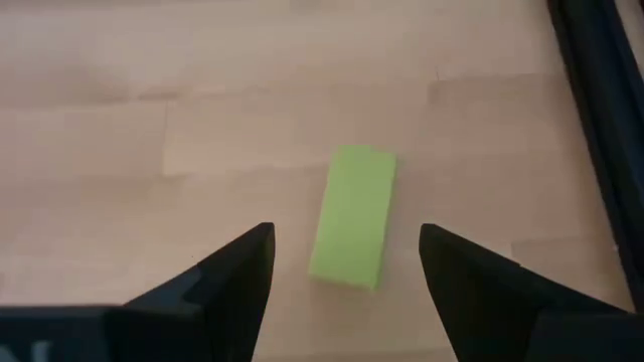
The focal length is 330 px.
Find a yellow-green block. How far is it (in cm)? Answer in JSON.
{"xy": [352, 226], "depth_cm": 13.9}
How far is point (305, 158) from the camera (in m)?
0.177
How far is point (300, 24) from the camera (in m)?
0.199
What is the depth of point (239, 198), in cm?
17.3
